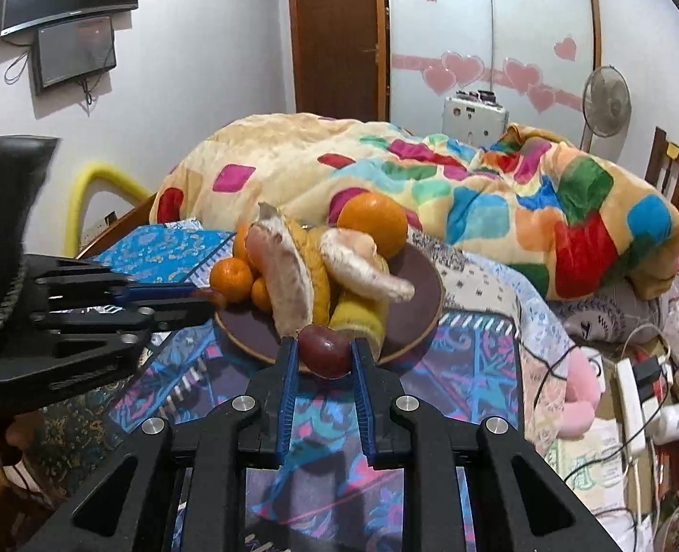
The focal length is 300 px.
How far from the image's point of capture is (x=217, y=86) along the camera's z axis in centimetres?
156.9

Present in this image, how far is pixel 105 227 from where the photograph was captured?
1058 millimetres

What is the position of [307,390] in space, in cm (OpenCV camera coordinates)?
(-2.0, 7.6, 18.6)

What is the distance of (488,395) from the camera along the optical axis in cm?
17.5

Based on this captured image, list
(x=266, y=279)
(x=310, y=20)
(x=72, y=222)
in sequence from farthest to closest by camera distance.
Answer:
(x=310, y=20) → (x=72, y=222) → (x=266, y=279)

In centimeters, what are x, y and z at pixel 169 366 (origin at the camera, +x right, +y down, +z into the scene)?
(-13.0, 7.1, 19.4)

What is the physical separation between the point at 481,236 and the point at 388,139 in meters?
0.550

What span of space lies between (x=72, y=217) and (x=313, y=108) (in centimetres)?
228.7

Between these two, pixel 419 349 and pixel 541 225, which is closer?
pixel 419 349

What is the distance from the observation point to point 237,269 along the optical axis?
224 mm

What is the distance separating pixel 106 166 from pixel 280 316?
135.8cm

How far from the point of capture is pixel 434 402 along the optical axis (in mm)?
177

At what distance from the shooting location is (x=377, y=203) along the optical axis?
0.852 feet

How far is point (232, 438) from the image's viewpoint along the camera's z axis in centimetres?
6.2

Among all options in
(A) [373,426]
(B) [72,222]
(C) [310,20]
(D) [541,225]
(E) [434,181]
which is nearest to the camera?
(A) [373,426]

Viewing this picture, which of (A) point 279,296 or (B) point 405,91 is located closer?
(A) point 279,296

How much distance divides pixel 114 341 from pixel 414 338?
0.582 feet

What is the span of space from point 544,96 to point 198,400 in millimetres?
2237

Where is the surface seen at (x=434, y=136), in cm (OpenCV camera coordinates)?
(35.3, -50.4, 95.8)

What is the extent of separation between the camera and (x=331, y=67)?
2.179m

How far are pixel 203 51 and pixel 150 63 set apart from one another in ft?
1.512

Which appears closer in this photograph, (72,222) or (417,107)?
(72,222)

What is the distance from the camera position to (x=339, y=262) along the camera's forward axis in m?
0.183
